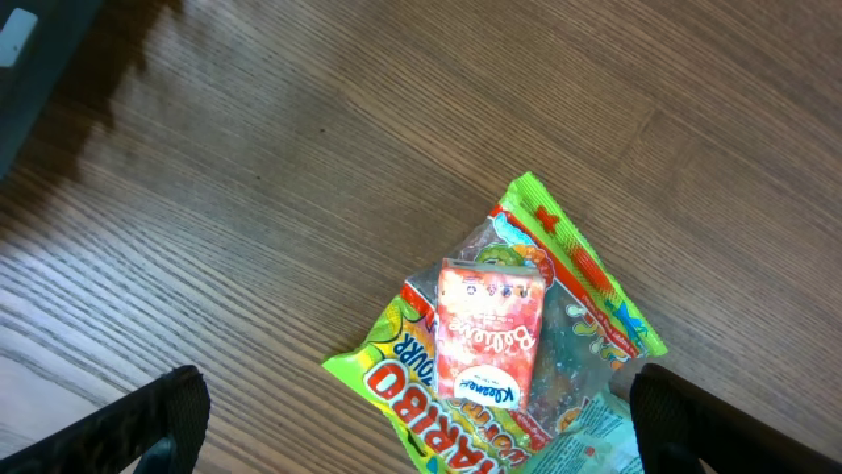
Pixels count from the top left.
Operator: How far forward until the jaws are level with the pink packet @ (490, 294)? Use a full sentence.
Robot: To be level with the pink packet @ (490, 294), the gripper must still advance 10.4 cm.
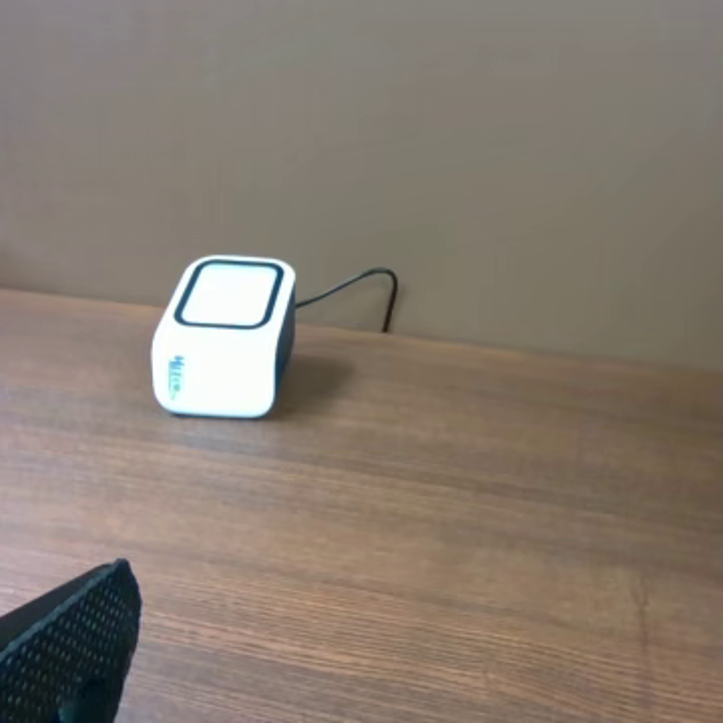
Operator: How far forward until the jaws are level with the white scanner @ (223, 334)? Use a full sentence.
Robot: To be level with the white scanner @ (223, 334), the gripper must still advance 35.9 cm.
